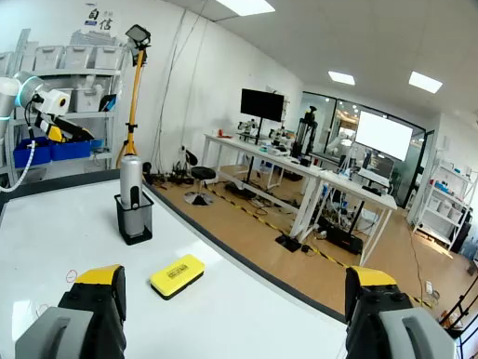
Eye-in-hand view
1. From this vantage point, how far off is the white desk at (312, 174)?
about 166.5 cm
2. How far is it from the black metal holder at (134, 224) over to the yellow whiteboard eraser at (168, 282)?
about 16.2 cm
